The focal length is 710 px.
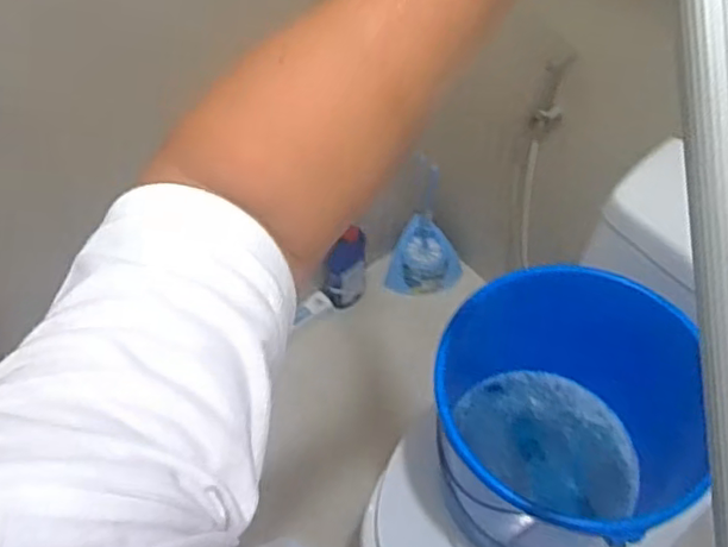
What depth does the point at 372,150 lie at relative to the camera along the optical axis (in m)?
0.305

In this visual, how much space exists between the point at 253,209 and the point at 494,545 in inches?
29.32

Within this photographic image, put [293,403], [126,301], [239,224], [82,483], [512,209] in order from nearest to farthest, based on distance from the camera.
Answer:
[82,483]
[126,301]
[239,224]
[512,209]
[293,403]

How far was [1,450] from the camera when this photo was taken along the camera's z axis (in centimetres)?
19.6

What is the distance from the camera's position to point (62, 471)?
0.637 feet

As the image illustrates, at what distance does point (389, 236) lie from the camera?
1613 mm

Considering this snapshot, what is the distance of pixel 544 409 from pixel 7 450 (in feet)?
2.788

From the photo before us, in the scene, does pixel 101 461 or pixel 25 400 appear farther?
pixel 25 400

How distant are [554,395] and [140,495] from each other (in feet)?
2.762

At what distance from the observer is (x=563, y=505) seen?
0.890m

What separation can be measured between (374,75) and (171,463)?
0.172m

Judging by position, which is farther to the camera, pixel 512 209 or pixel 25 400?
pixel 512 209

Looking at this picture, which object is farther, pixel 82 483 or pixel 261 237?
pixel 261 237

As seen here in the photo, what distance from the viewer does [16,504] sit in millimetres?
185

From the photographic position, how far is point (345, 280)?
1.626 meters

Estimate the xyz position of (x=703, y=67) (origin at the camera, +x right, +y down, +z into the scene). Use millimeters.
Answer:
(143, -87, 304)

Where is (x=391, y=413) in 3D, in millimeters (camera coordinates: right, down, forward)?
(61, 309, 1581)

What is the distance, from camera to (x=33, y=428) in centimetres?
20.2

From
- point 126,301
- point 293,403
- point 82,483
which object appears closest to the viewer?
point 82,483

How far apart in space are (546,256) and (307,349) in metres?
0.576

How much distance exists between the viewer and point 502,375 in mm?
996

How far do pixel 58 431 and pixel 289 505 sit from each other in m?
1.309

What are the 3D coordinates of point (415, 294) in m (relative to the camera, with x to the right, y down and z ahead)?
(0.119, 0.048, 1.653)
